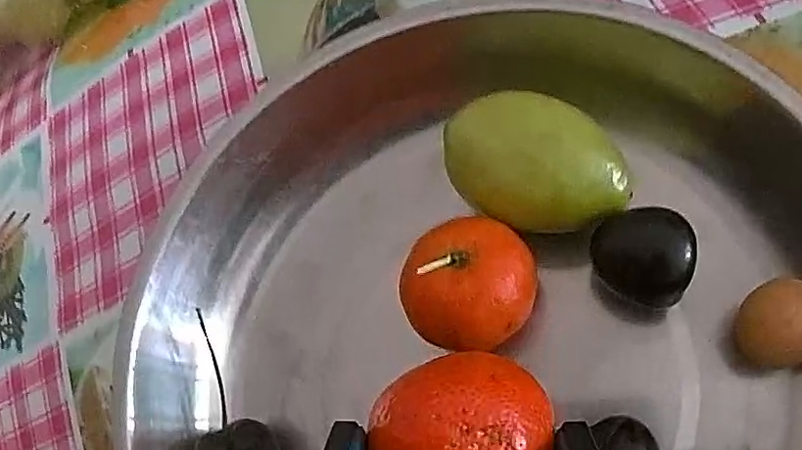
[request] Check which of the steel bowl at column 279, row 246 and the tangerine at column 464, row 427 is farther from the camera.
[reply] steel bowl
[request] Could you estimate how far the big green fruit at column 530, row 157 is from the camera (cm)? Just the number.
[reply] 15.3
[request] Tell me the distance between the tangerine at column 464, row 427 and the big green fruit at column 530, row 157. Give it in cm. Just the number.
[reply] 7.6
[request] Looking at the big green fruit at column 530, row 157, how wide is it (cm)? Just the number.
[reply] 4.9
